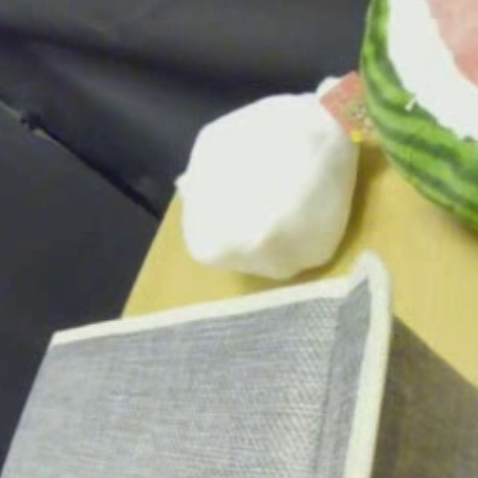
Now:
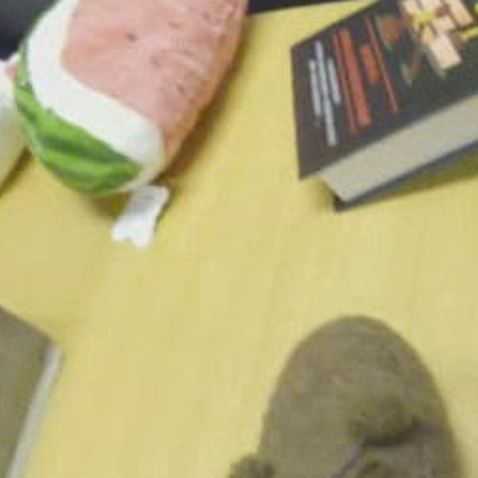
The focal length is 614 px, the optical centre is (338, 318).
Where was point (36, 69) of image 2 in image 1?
[423, 89]
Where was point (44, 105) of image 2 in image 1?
[457, 133]
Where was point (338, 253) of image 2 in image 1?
out of view
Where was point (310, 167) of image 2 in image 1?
out of view
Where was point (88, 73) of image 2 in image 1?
out of view
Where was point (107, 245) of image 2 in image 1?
out of view
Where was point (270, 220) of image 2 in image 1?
out of view
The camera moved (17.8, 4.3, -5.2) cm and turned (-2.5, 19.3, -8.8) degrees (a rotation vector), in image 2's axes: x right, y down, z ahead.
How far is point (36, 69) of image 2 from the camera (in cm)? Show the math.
Same point in image 1: (423, 89)
Lens distortion: too large to triangulate
Estimated depth ≈ 36.0 cm
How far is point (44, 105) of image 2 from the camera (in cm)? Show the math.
Same point in image 1: (457, 133)
Lens distortion: too large to triangulate
Estimated depth ≈ 35.6 cm
